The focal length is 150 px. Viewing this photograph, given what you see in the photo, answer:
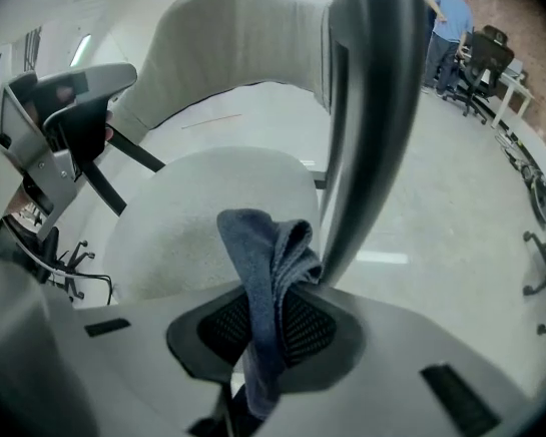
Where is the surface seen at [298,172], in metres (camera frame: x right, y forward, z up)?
(0.040, 0.227, 0.071)

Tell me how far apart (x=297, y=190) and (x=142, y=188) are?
363mm

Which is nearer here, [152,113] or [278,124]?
[152,113]

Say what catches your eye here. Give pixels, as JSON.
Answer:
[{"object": "dark blue cloth", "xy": [267, 275]}, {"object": "seat", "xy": [210, 220]}]

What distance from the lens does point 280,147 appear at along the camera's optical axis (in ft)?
3.19

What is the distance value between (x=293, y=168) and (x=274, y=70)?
7.09 inches

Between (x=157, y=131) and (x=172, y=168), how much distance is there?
2.51 m

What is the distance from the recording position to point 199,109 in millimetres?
1732

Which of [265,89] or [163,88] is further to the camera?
[265,89]

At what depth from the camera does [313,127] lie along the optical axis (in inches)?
39.52

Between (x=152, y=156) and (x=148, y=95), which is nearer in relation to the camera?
(x=148, y=95)

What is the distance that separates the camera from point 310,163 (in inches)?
33.57

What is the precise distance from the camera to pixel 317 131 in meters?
0.97

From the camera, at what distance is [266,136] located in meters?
1.06

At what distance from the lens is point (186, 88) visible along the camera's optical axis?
252mm

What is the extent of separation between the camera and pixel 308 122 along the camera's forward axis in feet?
3.44

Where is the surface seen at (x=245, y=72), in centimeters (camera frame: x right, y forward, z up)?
(-5.2, 21.7, 28.4)

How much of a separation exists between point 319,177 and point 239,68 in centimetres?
27.0
